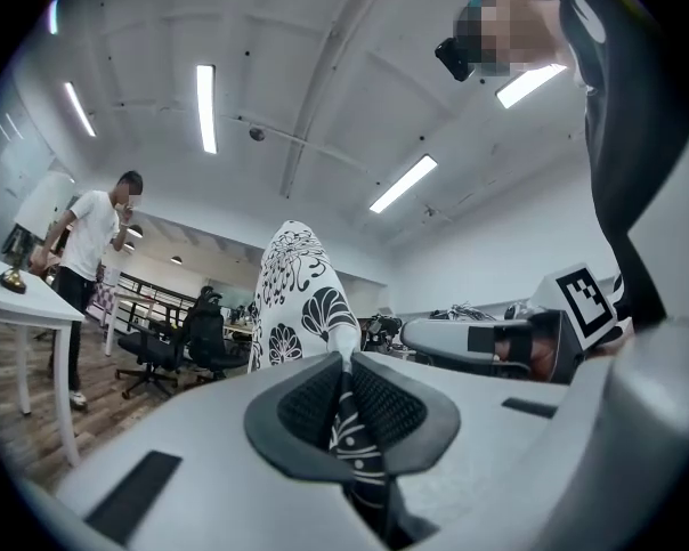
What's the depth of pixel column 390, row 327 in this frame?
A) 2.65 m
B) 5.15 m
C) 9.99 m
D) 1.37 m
A
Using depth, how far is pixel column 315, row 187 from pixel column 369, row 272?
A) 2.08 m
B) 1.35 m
A
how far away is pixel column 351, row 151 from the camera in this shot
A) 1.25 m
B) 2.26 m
B
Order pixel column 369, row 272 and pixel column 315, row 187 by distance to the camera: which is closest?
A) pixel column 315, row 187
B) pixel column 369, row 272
A
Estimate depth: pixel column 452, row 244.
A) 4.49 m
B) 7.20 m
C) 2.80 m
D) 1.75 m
C
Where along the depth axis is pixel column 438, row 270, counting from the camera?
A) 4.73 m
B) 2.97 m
B
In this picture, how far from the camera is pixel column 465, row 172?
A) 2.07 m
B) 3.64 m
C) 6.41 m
A
